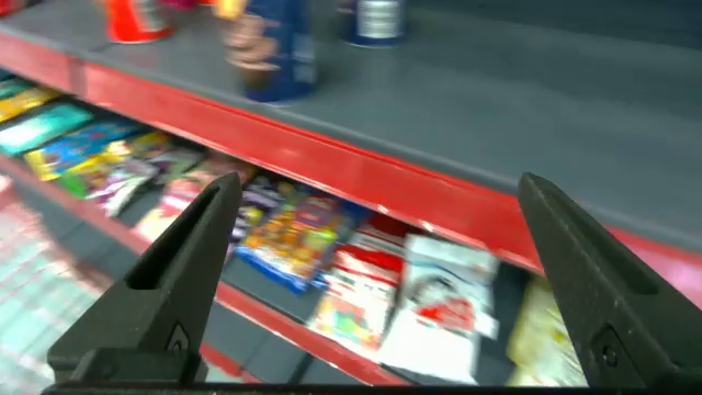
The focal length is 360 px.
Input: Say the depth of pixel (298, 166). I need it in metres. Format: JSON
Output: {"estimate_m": 0.288}
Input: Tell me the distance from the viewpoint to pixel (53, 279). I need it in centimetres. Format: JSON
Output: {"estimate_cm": 123.2}
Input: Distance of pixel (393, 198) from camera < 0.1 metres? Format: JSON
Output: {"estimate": false}
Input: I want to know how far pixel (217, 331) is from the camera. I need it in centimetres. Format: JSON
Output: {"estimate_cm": 102.6}
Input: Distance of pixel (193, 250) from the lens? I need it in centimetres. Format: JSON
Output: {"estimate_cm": 9.3}
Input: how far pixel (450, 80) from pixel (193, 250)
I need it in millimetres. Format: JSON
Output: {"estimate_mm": 307}
